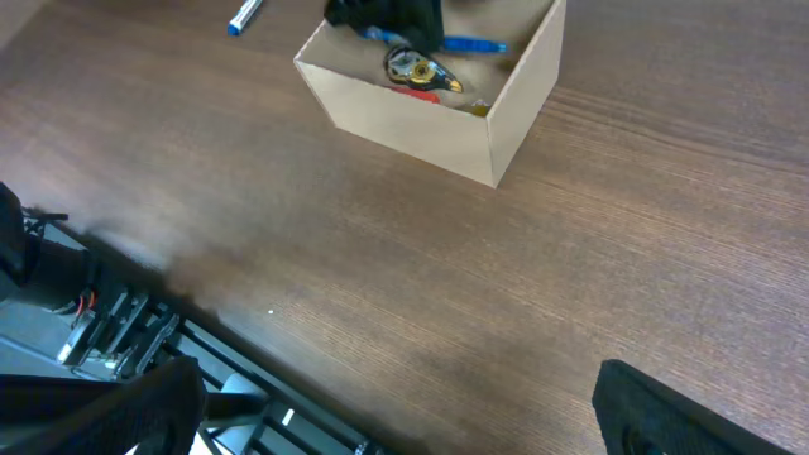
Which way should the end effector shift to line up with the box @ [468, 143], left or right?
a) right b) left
a) right
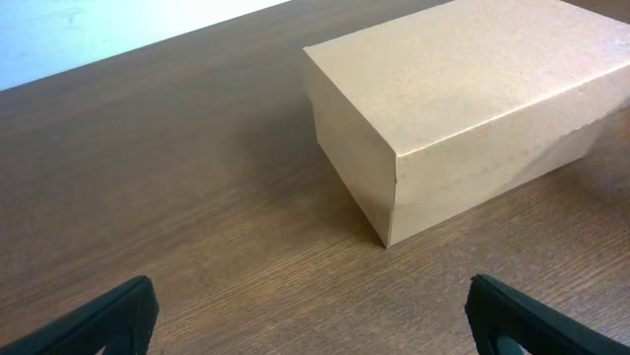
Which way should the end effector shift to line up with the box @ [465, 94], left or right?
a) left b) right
b) right
